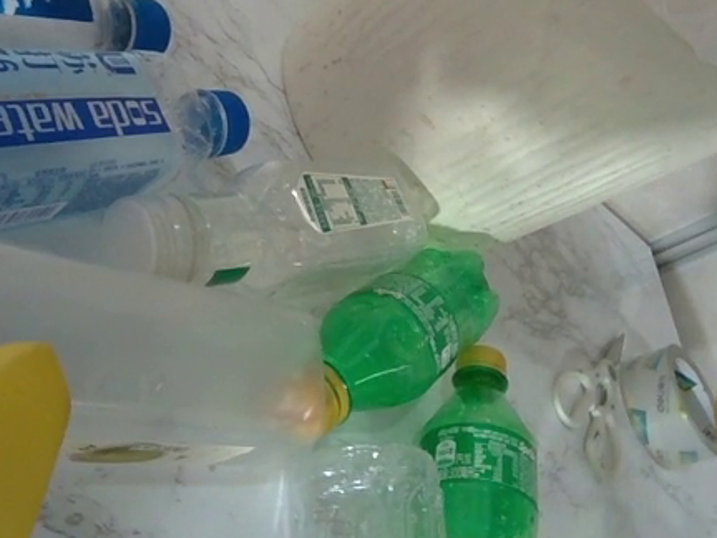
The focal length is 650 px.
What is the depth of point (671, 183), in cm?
80.8
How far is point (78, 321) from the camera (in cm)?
19.6
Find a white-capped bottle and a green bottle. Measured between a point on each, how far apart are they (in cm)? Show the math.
White-capped bottle: at (304, 231), depth ≈ 29.0 cm
Green bottle: at (392, 334), depth ≈ 30.3 cm
Difference across the image ≈ 6.3 cm
Depth difference = 30.3 − 29.0 = 1.3 cm
Straight-line distance = √(difference across the image² + depth difference²) = √(6.3² + 1.3²) = 6.4 cm
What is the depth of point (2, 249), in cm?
18.9
